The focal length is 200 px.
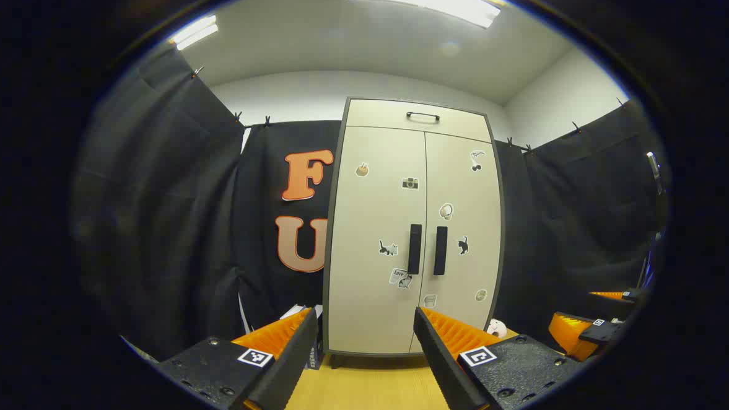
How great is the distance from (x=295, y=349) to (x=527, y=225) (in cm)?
139.2

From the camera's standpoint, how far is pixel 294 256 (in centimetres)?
94.1

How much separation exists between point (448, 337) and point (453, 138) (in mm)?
665

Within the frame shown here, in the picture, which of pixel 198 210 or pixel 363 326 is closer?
pixel 363 326

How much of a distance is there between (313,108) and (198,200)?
130.5 cm

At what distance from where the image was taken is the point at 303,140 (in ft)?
3.561

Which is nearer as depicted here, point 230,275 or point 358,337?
point 358,337

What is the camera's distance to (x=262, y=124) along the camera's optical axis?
110.7 cm

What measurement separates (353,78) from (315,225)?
1769mm

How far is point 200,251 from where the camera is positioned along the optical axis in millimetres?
701

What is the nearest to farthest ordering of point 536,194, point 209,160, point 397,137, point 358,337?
point 358,337
point 397,137
point 209,160
point 536,194

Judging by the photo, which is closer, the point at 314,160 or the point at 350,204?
the point at 350,204

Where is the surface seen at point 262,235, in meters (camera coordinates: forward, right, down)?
(0.986, -0.565, 0.187)

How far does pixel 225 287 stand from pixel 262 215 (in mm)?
519

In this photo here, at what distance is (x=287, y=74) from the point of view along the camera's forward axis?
1569mm

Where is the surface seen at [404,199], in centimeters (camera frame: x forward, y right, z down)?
(54.5, 11.2, -1.7)

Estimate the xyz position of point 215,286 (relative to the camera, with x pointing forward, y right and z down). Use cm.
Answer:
(72.8, -78.2, 46.6)

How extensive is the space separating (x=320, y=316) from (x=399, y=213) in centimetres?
45.1

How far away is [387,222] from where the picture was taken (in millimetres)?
532

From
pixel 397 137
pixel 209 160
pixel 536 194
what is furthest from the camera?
pixel 536 194

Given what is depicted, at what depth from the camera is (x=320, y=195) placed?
99.9cm

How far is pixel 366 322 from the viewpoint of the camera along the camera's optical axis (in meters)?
0.476

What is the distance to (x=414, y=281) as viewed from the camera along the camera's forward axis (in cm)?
49.5
